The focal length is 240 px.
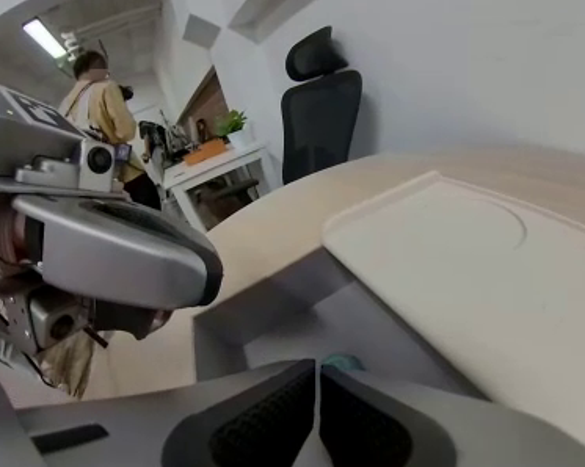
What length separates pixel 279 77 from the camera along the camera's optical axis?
127.3 centimetres

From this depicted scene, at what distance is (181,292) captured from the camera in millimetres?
82

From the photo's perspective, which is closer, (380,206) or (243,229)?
(380,206)

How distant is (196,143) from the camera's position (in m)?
2.623

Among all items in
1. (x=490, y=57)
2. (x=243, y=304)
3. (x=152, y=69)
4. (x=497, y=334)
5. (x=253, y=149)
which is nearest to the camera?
(x=497, y=334)

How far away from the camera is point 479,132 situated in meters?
0.525

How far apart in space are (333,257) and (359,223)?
0.124 feet

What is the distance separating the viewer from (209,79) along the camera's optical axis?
228.5 centimetres

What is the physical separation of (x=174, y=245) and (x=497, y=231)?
7.60 inches

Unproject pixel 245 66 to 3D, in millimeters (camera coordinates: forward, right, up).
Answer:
(1317, -315, 1043)

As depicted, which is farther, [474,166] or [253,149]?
[253,149]

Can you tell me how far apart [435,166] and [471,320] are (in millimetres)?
468

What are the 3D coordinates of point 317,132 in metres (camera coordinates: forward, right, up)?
(0.979, 0.102, 0.440)

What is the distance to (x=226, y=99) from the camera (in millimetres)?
1661

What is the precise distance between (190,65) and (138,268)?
3.154 metres

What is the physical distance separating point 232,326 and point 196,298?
114mm

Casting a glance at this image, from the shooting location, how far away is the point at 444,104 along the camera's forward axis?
57.7 centimetres

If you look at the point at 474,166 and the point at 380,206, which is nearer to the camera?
the point at 380,206

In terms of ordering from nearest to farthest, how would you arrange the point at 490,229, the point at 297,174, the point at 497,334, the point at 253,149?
the point at 497,334 → the point at 490,229 → the point at 297,174 → the point at 253,149

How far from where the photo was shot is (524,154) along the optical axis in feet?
1.287

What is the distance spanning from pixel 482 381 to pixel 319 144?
1.020m

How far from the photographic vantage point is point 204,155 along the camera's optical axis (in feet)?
4.603

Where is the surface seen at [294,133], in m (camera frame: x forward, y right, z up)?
(1.125, 0.001, 0.492)
